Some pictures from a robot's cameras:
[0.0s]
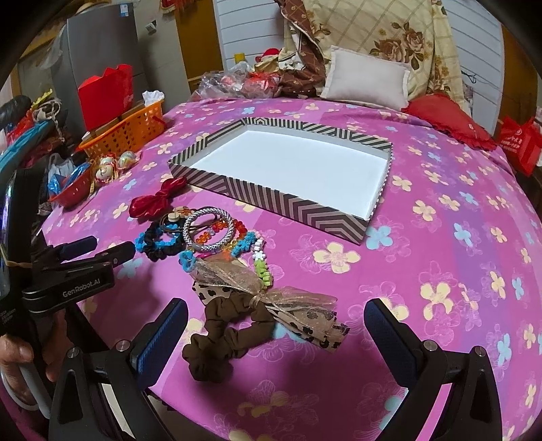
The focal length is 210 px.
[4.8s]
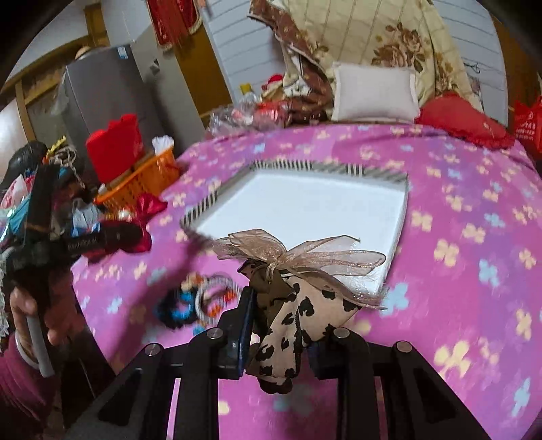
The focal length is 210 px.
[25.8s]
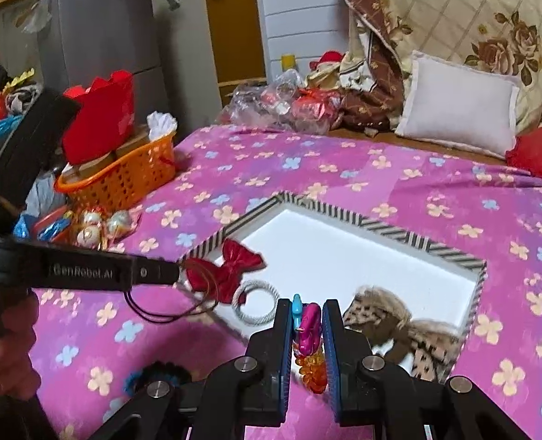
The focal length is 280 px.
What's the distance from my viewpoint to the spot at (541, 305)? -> about 22.1 cm
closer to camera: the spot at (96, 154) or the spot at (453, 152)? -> the spot at (96, 154)
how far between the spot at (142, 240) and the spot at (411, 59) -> about 105.3 cm
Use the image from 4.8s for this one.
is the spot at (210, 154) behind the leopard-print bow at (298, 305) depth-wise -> yes
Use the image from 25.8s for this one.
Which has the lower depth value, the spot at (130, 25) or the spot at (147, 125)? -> the spot at (147, 125)
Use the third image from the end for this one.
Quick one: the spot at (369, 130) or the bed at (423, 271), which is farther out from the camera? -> the spot at (369, 130)
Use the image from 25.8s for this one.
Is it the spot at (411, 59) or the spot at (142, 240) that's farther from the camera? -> the spot at (411, 59)
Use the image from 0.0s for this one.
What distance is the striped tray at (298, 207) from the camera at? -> about 21.8 cm
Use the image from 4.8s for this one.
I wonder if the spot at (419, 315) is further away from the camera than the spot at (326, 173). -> no
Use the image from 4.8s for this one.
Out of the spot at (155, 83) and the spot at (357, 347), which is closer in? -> the spot at (357, 347)
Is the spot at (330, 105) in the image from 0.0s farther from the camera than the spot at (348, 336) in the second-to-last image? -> yes
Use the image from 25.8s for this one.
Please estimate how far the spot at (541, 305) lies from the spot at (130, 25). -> about 182.1 cm
